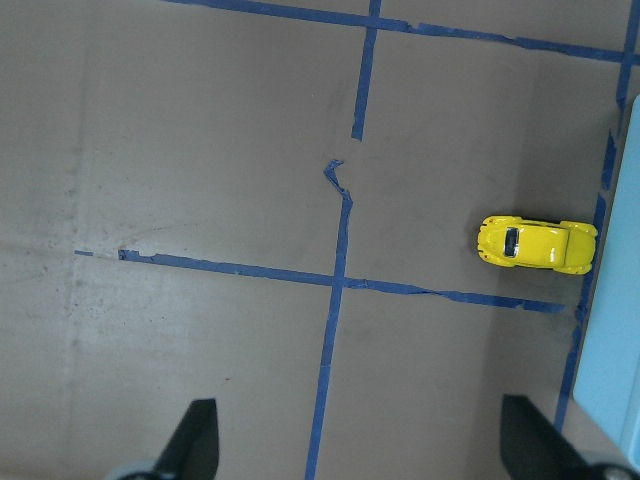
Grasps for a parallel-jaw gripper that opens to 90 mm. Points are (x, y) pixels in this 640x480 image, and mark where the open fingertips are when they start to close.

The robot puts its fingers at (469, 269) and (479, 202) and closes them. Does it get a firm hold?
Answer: No

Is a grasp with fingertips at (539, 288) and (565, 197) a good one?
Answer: Yes

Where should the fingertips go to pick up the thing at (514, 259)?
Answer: [[527, 276], [539, 209]]

